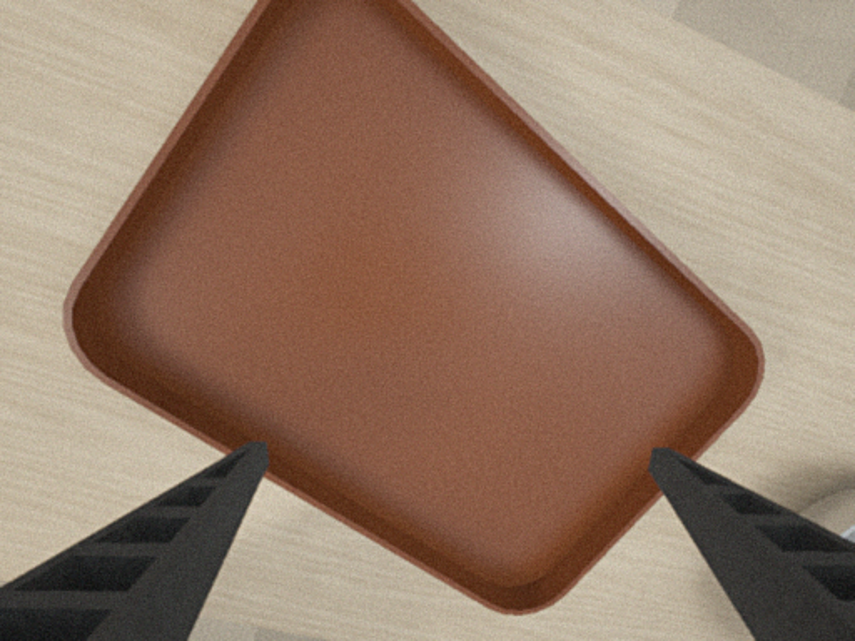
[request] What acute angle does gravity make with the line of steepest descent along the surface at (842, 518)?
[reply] 18 deg
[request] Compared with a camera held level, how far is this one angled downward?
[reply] 75 deg
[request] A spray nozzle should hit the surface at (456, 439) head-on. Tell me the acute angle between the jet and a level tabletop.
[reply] 90 deg
